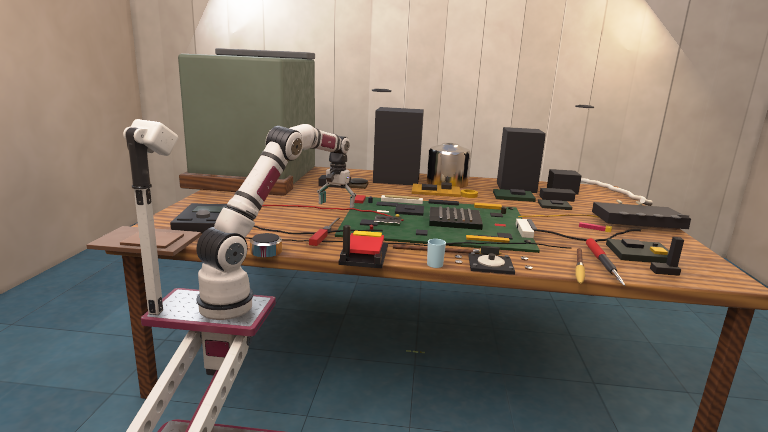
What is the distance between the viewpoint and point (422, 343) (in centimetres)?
268.6

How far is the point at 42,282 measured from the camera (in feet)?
10.44

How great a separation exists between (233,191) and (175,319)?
129.3cm

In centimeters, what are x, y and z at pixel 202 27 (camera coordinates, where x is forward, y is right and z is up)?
(404.1, -152.3, 158.2)

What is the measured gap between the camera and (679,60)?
12.259 feet

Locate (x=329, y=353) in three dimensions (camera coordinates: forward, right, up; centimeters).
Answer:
(255.6, -28.9, -73.0)

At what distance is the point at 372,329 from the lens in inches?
110.35

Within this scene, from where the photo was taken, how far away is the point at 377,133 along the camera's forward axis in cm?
288.1

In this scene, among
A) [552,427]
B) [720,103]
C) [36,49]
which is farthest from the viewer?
[720,103]

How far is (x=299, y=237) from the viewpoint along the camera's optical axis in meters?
2.02

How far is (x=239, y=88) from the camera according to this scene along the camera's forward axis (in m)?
2.51

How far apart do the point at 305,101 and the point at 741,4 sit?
10.887 feet

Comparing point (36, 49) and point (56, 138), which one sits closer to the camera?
point (36, 49)

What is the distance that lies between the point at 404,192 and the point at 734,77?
291.7 centimetres

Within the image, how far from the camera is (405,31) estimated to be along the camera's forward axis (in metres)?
3.88

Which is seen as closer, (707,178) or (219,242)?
(219,242)

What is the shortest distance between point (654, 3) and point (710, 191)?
5.240 ft

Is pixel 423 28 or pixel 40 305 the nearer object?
pixel 40 305

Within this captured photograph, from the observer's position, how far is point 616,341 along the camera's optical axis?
9.167 ft

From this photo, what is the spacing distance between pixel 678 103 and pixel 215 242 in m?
3.86

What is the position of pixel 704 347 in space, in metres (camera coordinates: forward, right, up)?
(2.774, 1.846, -0.757)

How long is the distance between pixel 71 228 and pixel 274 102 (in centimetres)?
215.3

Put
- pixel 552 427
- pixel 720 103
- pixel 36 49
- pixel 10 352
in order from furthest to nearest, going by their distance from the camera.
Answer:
pixel 720 103
pixel 36 49
pixel 10 352
pixel 552 427
